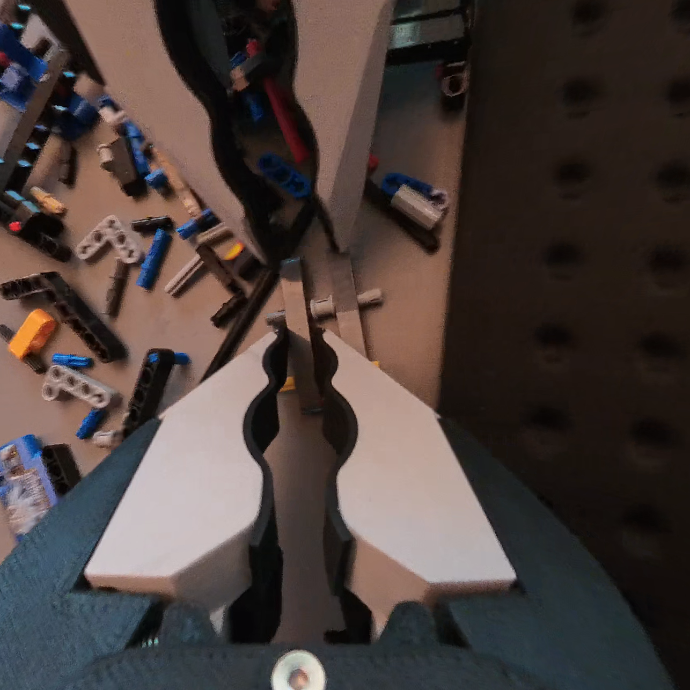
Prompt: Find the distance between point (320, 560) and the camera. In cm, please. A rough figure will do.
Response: ~14 centimetres

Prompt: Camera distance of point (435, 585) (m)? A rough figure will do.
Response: ~0.06 metres

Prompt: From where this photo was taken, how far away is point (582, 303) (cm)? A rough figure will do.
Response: ~12 centimetres

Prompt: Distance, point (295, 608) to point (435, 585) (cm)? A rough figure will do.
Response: ~10 centimetres

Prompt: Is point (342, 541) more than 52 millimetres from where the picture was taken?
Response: yes

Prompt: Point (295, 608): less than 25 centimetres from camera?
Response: yes

